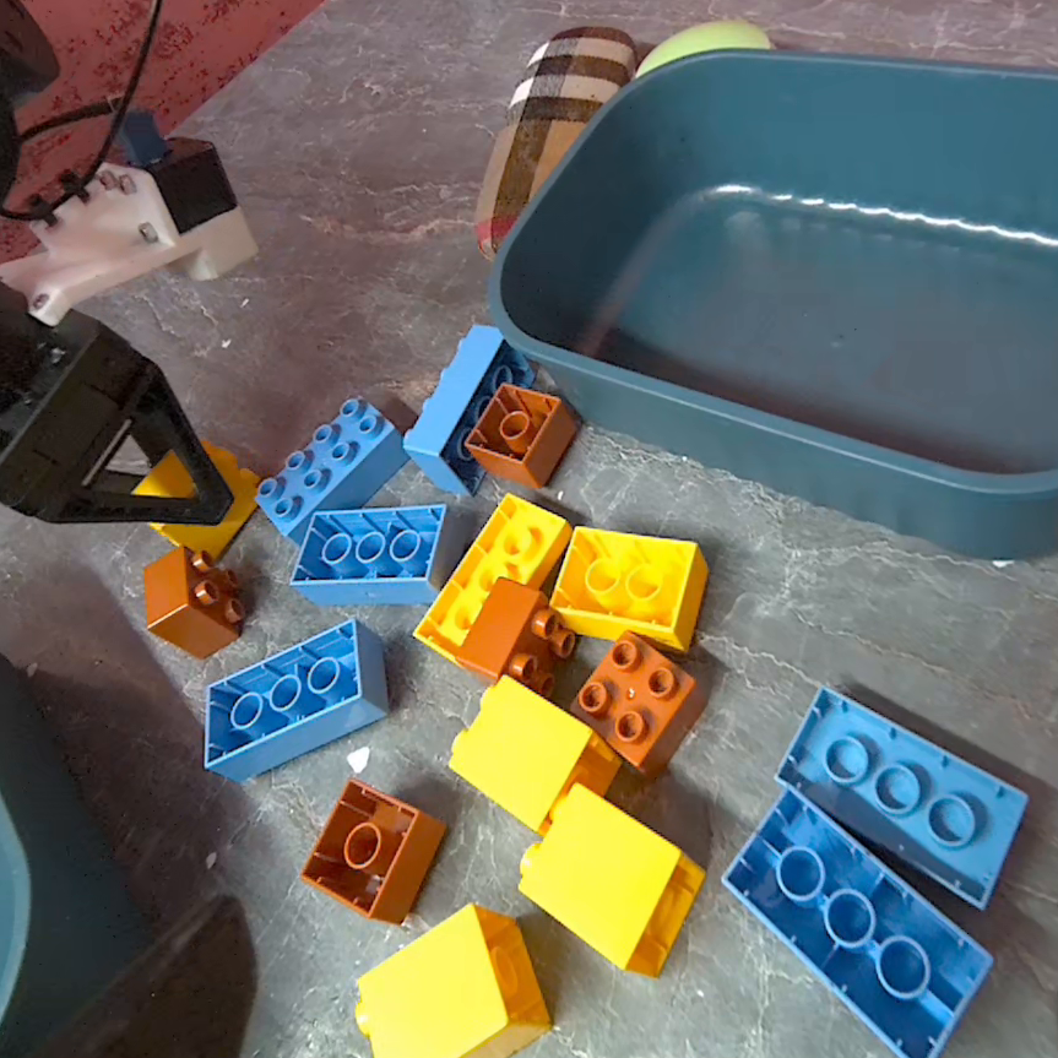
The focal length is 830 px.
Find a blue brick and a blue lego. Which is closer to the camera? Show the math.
Blue brick: pixel (312, 694), depth: about 31.0 cm
Blue lego: pixel (900, 965), depth: about 21.4 cm
Compare the depths: 21.4 < 31.0
Closer to the camera: blue lego
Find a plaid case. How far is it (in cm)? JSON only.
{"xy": [581, 65], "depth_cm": 44.0}
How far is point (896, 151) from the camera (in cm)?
34.1
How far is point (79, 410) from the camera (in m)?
0.293
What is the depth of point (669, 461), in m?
0.337
